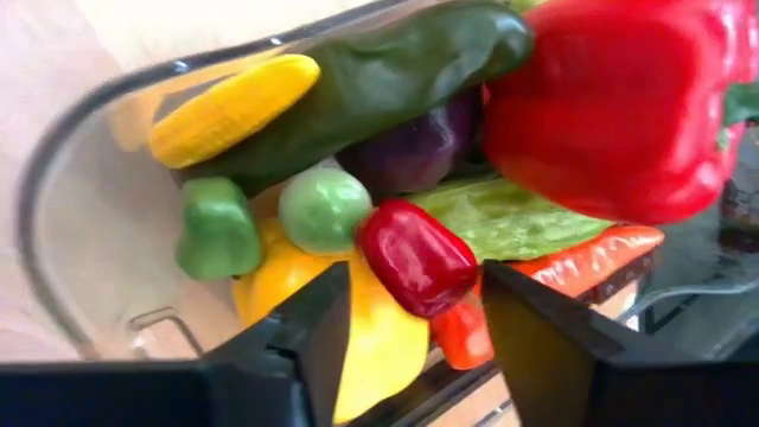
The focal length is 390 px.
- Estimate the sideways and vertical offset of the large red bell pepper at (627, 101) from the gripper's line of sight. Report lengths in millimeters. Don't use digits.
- Right fifty-five millimetres, up forty-eight millimetres.
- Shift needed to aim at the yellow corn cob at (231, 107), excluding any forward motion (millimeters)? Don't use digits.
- Left fifty-two millimetres, up forty-six millimetres.
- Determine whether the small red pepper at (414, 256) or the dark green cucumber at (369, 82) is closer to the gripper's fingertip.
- The small red pepper.
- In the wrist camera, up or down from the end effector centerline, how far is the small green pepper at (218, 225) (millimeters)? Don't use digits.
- Up thirteen millimetres.
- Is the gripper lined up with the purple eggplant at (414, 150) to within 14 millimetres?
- No.
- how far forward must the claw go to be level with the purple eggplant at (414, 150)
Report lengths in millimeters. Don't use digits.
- Forty-two millimetres.
